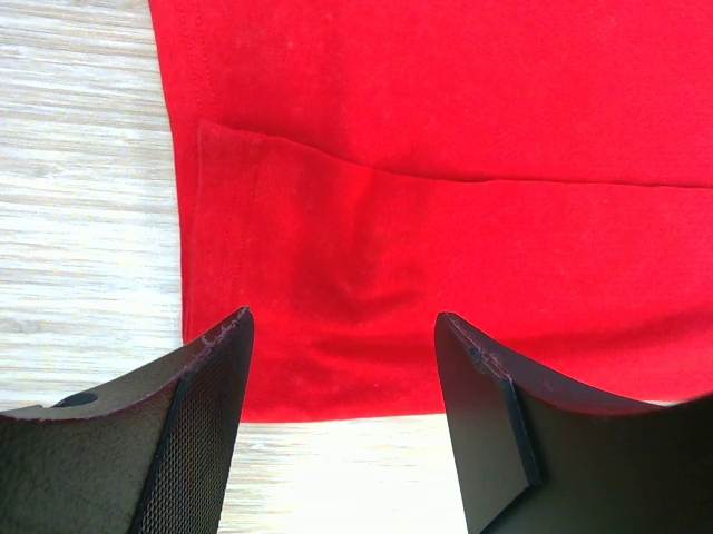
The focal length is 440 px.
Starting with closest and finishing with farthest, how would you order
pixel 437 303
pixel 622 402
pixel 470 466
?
pixel 622 402 < pixel 470 466 < pixel 437 303

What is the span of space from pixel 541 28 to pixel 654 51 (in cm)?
5.4

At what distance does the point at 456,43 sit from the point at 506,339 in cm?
13.7

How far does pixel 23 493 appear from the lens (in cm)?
4.8

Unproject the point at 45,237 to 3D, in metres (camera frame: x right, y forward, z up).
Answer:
(-0.135, 0.186, 0.014)

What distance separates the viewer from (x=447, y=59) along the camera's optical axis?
7.37 inches

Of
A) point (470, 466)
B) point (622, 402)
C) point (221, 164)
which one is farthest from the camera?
point (221, 164)

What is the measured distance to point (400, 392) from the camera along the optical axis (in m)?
0.211

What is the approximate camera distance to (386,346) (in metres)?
0.208

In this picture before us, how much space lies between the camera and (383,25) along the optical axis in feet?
0.599

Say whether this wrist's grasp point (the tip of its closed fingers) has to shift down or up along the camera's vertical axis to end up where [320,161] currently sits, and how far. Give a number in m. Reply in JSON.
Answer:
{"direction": "up", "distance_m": 0.064}

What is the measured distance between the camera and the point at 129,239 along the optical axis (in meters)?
0.190

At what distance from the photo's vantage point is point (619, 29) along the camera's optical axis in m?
0.191

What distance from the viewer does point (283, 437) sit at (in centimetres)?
21.2

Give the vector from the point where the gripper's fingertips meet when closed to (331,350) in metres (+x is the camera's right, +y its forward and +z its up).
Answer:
(-0.009, 0.056, -0.020)

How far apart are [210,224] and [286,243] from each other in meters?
0.034

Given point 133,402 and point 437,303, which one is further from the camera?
point 437,303

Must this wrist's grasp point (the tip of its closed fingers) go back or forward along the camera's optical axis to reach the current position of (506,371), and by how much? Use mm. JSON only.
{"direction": "back", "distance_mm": 57}

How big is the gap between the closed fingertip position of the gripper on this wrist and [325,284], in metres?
0.053

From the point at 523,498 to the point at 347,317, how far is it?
13.2 cm

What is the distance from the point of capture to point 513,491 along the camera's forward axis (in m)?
0.082

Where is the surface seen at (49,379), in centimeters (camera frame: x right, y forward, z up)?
(-14.0, 19.7, -5.0)

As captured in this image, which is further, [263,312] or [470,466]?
[263,312]

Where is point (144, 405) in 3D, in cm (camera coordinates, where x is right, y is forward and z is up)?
(-3.5, 7.1, -2.2)

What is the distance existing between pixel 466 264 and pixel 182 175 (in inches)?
5.20

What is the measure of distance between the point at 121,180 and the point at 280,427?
0.133 meters

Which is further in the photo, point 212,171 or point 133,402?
point 212,171
